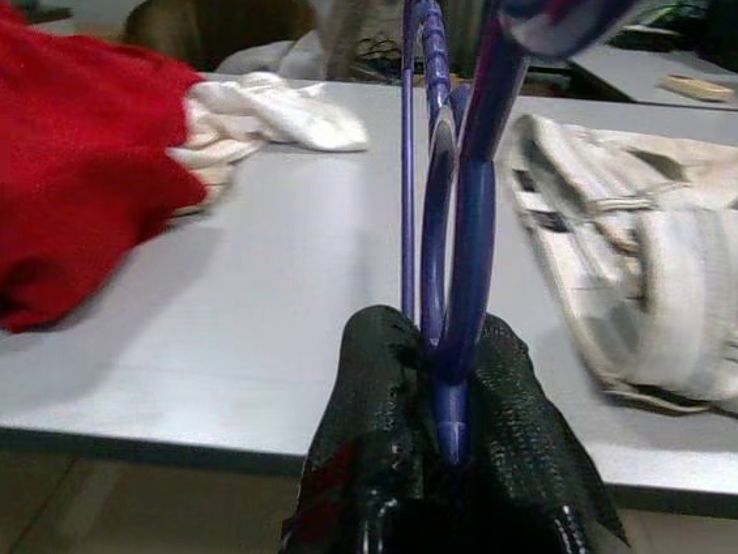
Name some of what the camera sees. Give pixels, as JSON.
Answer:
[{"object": "purple wire", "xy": [455, 252]}]

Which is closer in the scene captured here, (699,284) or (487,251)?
(487,251)

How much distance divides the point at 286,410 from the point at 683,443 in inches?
6.90

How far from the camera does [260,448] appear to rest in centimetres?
21.9

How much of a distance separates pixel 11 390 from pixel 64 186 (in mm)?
98

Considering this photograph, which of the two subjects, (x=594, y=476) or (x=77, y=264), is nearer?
(x=594, y=476)

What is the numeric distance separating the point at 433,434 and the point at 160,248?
1.050 feet

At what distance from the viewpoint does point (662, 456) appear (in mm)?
219

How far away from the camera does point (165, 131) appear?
0.348 metres

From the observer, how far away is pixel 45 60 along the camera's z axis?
1.047 ft

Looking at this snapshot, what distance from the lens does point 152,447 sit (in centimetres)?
22.2

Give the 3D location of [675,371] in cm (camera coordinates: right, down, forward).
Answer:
(13.1, 4.0, 21.9)

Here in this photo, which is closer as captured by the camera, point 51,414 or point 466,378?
point 466,378

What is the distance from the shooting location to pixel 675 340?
8.61 inches

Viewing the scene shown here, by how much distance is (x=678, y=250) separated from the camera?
0.788ft

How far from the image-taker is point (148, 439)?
22.1 centimetres

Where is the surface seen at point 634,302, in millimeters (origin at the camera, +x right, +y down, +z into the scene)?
(157, 15, 307)

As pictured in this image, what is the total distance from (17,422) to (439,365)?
226 millimetres
